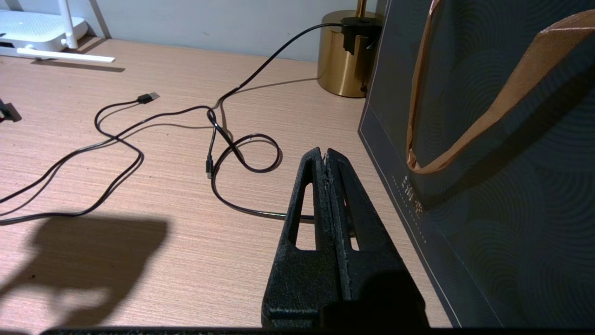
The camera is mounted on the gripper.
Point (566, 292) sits 0.163 m from the camera.
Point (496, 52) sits 0.185 m from the camera.
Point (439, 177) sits 0.266 m from the camera.
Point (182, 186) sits 0.358 m from the camera.
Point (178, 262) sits 0.291 m from the camera.
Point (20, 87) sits 0.485 m from the camera.
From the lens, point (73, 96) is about 0.475 m away.
